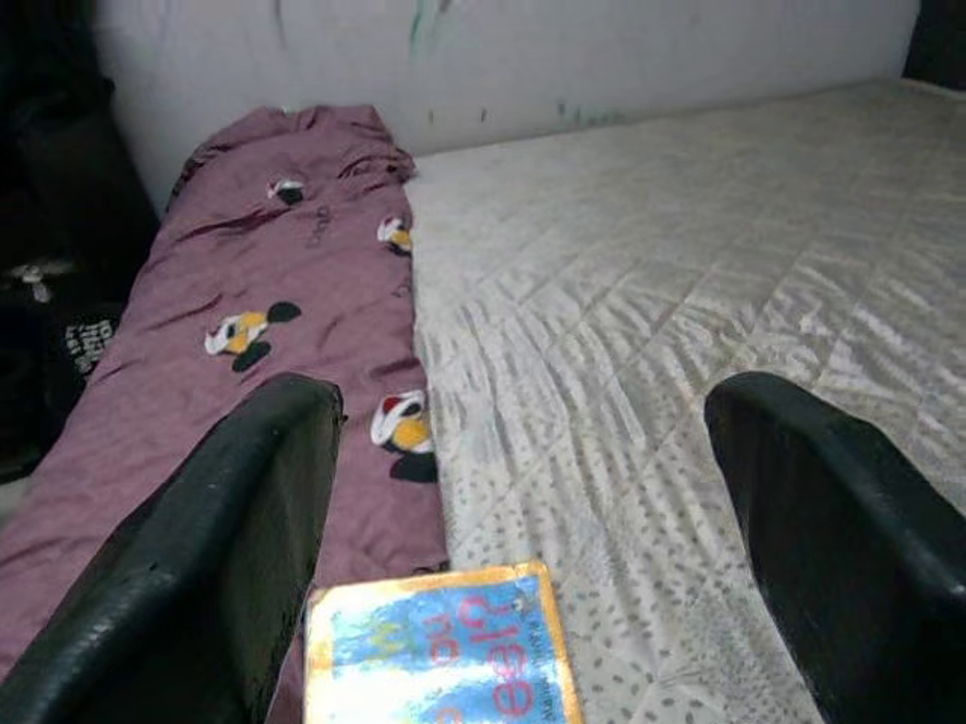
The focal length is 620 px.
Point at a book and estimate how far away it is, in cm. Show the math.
Pixel: (439, 664)
Opposite edges: (305, 643), (563, 643)
Size in the image = 563 − 305 = 258 px
Actual size ≈ 18.6 cm
Depth = focal length × actual size ÷ size in the image = 620 × 18.6 ÷ 258 = 44.7 cm
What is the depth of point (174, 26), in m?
1.233
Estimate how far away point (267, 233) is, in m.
1.071
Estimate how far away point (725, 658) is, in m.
0.440
